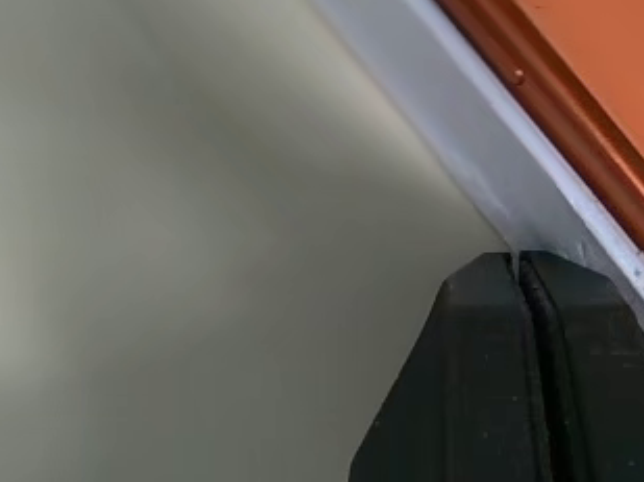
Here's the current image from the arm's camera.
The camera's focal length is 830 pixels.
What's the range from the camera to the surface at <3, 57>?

Relative to the camera, the surface at <3, 57> sits at a depth of 3.7 inches.

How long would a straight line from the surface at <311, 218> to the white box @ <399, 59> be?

Taking depth into account, the surface at <311, 218> and the white box @ <399, 59> are 0.8 inches apart.

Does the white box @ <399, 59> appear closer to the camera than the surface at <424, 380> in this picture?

no

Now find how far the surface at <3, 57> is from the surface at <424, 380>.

The 3D distance between the surface at <424, 380> and the surface at <3, 57> comes to 2.4 inches.

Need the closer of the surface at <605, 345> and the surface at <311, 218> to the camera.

In the comparison between the surface at <605, 345> and the surface at <311, 218>, the closer to the camera is the surface at <605, 345>.

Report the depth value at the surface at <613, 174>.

The distance between the lens and the surface at <613, 174> is 3.3 inches.

